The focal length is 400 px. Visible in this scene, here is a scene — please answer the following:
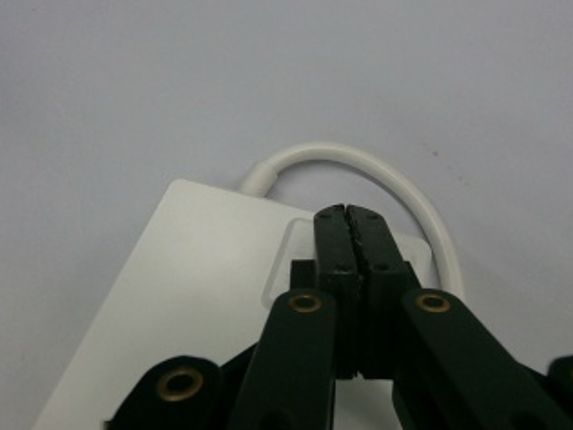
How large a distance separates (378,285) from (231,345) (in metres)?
0.047

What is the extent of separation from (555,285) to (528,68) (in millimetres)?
110

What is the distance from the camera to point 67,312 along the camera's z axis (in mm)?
135

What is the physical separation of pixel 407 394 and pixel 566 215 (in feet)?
0.381

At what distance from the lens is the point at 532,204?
14.5 centimetres

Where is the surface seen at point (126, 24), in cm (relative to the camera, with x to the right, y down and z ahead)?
(-8.3, -10.0, 21.0)

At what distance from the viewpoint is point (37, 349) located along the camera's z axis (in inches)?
5.11

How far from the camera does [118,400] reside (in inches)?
3.87

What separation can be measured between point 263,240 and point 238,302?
1.9 centimetres

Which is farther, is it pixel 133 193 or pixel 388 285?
pixel 133 193

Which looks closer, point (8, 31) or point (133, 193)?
point (133, 193)

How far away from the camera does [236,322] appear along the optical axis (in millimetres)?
105

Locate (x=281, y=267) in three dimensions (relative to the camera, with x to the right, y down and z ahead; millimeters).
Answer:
(-1, 15, 112)

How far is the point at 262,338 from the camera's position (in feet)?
0.205

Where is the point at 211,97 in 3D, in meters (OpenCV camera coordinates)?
(-0.034, -0.053, 0.181)

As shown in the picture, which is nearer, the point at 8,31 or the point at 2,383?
the point at 2,383

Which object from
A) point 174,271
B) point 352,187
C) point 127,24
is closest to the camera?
point 174,271

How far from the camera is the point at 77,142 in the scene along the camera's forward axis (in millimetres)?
171

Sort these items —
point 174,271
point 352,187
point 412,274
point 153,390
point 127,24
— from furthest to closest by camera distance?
point 127,24, point 352,187, point 174,271, point 412,274, point 153,390

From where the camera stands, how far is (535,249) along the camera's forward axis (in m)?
0.136

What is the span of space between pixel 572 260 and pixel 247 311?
11.5 cm

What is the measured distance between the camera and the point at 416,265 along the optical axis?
0.305 ft

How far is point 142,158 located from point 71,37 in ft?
0.307
